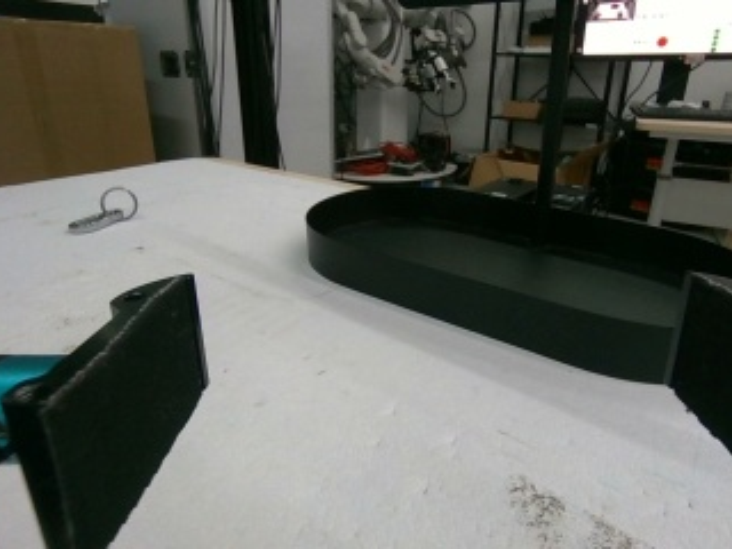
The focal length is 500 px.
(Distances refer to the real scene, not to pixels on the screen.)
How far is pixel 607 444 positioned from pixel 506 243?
8.77 inches

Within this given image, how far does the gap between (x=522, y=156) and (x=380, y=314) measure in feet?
9.54

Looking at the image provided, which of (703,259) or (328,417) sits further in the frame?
(703,259)

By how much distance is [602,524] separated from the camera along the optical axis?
0.15 metres

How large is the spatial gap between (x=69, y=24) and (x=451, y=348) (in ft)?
7.08

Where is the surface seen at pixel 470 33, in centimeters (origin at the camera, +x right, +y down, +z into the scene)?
(71.2, -164.9, 335.8)

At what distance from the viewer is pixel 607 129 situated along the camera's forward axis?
286.2 cm

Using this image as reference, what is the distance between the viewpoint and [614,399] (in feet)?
0.69

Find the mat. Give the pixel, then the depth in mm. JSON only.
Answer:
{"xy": [538, 280], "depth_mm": 327}

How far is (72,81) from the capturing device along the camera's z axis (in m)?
1.85

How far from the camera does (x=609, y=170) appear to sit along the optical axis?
2.64 m

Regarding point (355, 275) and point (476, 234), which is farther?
point (476, 234)

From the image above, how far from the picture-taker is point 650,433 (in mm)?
191

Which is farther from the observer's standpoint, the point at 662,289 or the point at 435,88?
the point at 435,88

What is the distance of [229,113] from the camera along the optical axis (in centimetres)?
208.7

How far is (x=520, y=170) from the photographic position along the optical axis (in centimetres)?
274.8

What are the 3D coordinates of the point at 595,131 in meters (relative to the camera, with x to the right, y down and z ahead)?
(1.390, -0.865, 2.949)

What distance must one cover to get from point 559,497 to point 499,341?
0.10 metres
